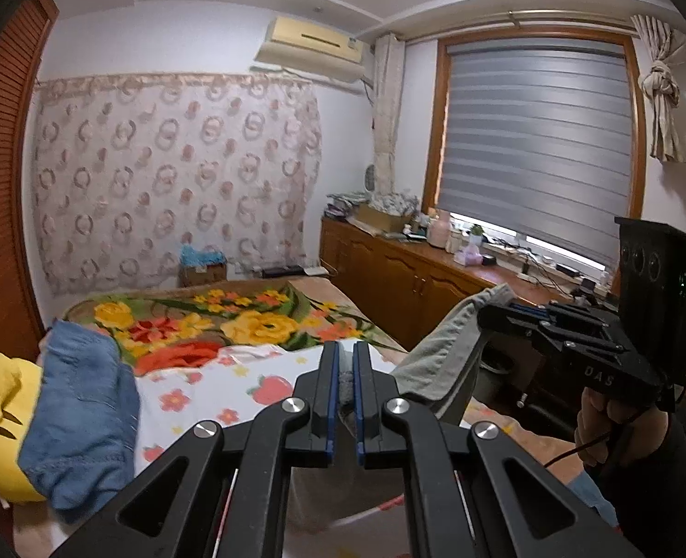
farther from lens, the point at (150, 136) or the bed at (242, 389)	The point at (150, 136)
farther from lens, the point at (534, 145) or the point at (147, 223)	The point at (147, 223)
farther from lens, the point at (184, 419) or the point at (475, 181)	The point at (475, 181)
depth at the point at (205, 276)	1.69 m
